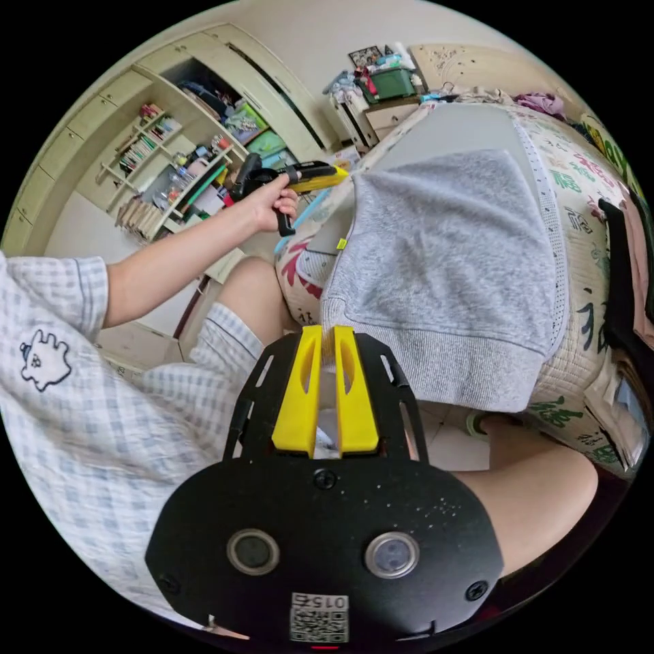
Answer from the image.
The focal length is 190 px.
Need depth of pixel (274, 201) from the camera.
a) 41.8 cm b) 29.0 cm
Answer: b
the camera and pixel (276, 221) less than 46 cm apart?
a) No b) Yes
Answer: b
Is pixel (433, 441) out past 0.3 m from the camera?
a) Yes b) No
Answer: a
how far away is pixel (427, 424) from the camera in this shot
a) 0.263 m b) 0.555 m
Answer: b
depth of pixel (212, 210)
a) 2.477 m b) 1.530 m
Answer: b
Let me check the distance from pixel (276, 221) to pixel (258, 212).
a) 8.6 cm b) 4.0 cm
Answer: b
